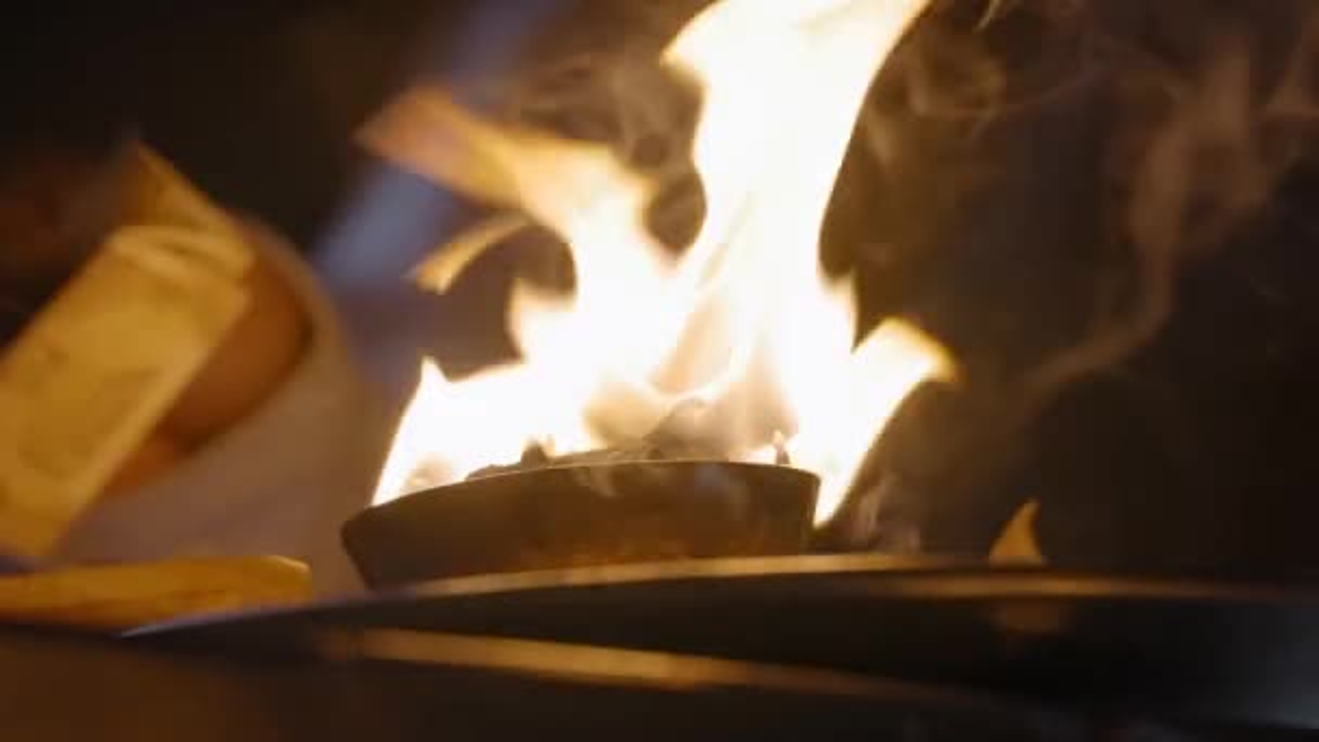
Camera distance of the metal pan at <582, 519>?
781 mm
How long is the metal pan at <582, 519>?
150 mm
